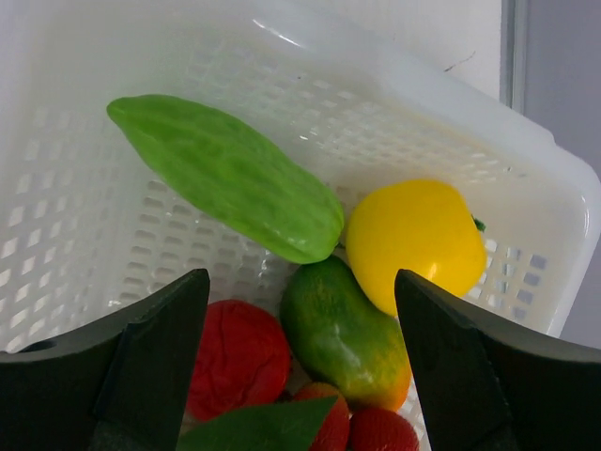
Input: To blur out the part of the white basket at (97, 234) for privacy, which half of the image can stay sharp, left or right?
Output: right
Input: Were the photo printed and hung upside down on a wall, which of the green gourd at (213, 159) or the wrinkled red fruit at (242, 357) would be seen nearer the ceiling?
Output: the wrinkled red fruit
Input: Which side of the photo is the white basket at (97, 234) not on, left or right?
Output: right
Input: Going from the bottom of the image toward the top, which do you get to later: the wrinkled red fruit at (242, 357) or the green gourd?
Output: the green gourd
